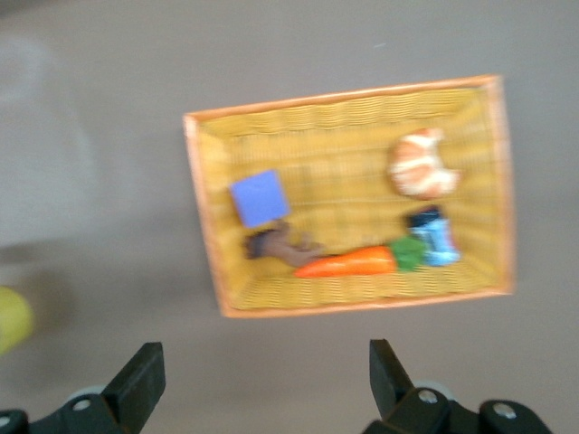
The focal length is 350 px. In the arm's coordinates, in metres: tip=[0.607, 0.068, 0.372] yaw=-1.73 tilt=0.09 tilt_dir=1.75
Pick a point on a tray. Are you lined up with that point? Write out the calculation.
Tray: at (339, 199)
Spot straight below the gripper: (301, 224)
Error right in the picture ≈ 0.056 m
Error up in the picture ≈ 0.036 m
Picture right, in the arm's axes = (cos(yaw), sin(yaw)) = (cos(-1.73), sin(-1.73)) = (-0.159, -0.987)
Picture up, in the arm's axes = (-sin(yaw), cos(yaw)) = (0.987, -0.159)
Move = error right · picture right + error up · picture up = 0.056 · (-0.159, -0.987) + 0.036 · (0.987, -0.159) = (0.027, -0.061) m
Goal = tip + move = (0.607, 0.068) + (0.027, -0.061) = (0.634, 0.007) m
Length of the move = √(0.027² + (-0.061)²) = 0.067 m
Lined up (within 0.02 m)? 0.067 ≥ 0.02, so no
